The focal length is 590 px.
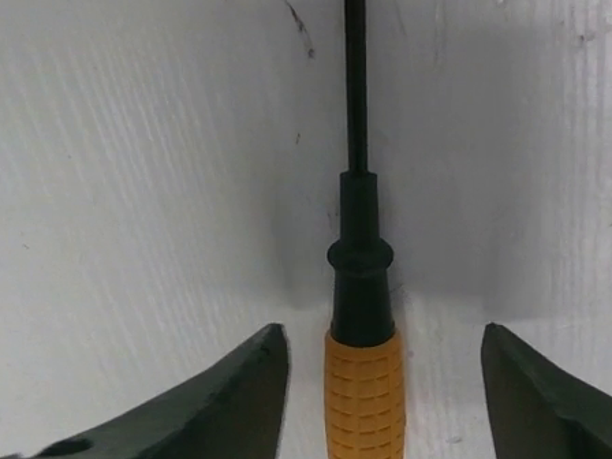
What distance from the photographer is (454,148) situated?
0.134 metres

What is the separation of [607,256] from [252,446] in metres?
0.094

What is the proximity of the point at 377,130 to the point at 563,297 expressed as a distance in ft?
0.208

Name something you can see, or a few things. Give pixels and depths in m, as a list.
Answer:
- screwdriver [366,417]: 0.146 m

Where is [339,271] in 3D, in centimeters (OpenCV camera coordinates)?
(0.8, 1.0, 14.2)

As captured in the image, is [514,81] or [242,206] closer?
[514,81]

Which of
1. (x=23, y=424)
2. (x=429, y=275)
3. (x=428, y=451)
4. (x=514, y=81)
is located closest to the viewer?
(x=514, y=81)

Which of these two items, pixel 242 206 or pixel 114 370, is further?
pixel 114 370

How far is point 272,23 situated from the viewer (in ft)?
0.433

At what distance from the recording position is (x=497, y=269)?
144 mm

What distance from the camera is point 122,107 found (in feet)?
0.484

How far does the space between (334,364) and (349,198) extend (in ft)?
0.135

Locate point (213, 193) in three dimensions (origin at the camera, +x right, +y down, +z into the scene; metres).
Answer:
(-0.022, -0.009, 0.152)

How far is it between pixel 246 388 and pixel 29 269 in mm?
93

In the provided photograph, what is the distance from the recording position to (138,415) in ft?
0.301

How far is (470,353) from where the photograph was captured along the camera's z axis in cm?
15.5

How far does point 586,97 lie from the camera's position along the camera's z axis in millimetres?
123

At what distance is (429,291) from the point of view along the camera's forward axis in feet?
0.492
